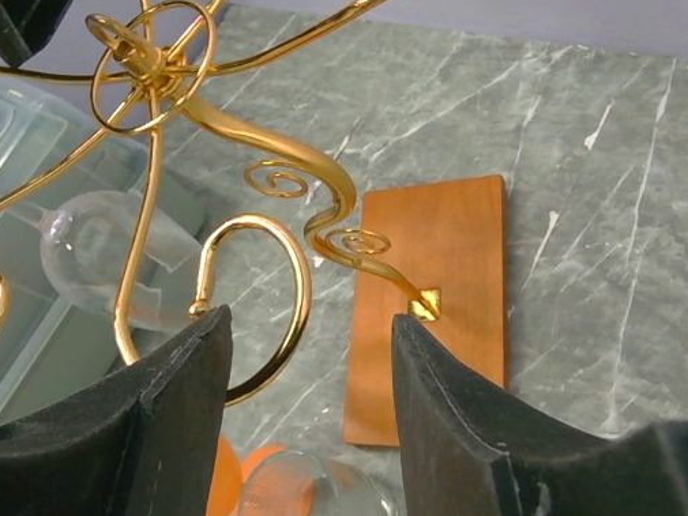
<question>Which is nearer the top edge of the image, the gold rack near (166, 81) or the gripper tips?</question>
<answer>the gold rack near (166, 81)</answer>
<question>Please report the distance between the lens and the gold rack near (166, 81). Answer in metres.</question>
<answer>0.217 m</answer>
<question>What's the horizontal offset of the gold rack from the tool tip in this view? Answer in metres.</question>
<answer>left 0.055 m</answer>
